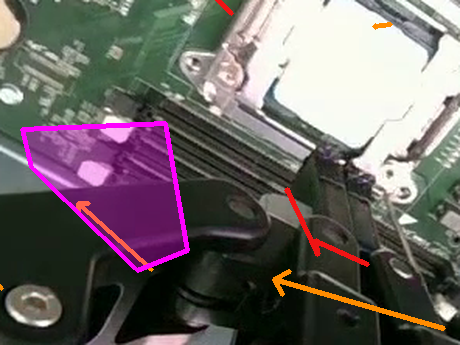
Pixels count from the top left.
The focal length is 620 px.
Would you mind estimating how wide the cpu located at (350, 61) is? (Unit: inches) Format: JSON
{"estimate_in": 1.7}
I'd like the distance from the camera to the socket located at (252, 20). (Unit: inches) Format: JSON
{"estimate_in": 8.1}
